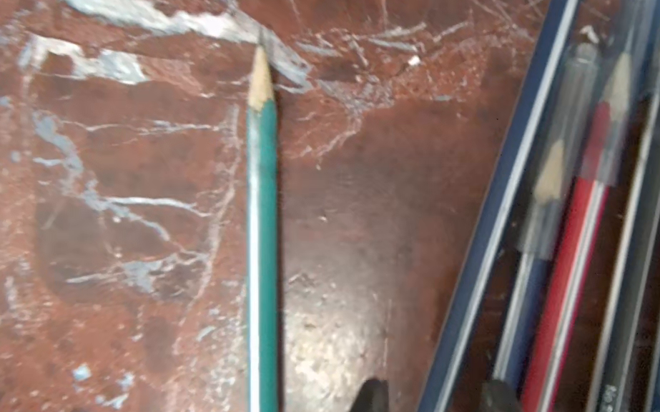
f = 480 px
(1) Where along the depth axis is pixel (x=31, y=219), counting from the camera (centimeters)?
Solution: About 15.3 centimeters from the camera.
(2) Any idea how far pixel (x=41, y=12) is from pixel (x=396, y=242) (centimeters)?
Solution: Around 11.4 centimeters.
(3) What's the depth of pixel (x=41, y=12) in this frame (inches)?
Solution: I'd estimate 5.8 inches.
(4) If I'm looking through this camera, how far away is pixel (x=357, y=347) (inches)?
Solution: That's 5.1 inches.
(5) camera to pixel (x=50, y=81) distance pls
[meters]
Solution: That's 0.147 meters.
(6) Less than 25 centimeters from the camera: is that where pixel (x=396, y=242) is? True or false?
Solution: True.
